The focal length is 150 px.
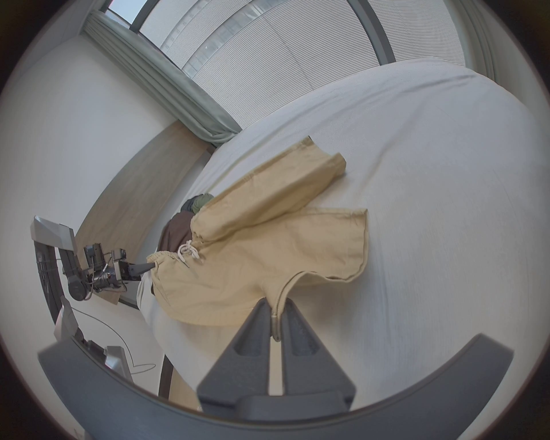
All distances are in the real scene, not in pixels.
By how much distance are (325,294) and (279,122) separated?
0.785 m

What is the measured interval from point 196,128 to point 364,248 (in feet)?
4.792

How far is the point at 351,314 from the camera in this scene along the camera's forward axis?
0.454 ft

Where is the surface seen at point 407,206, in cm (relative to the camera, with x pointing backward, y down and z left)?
(-15.6, -1.9, -17.9)

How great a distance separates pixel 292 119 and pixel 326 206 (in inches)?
21.66

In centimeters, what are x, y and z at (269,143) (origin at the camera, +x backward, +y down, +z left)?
(-55.3, -30.6, 1.7)

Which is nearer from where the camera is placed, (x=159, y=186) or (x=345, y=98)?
(x=345, y=98)

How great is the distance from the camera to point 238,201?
405 millimetres

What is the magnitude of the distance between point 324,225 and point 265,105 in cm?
127.9

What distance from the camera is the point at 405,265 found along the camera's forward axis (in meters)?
0.129

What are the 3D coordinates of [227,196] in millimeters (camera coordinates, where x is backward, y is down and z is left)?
(-466, -78, 150)

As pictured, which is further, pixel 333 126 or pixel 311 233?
pixel 333 126

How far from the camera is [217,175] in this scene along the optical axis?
28.75 inches

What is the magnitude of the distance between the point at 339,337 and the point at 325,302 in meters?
0.046

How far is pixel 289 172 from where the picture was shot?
1.093 ft

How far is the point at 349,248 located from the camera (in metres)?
0.167

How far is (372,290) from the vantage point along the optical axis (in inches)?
5.45

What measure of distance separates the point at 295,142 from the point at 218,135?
3.447 feet

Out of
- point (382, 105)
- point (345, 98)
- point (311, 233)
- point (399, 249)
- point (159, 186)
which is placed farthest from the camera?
point (159, 186)

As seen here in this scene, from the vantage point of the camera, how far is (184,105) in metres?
0.920

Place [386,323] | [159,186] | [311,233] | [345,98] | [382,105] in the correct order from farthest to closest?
[159,186] → [345,98] → [382,105] → [311,233] → [386,323]

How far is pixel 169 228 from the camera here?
0.538m

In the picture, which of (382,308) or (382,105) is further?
(382,105)
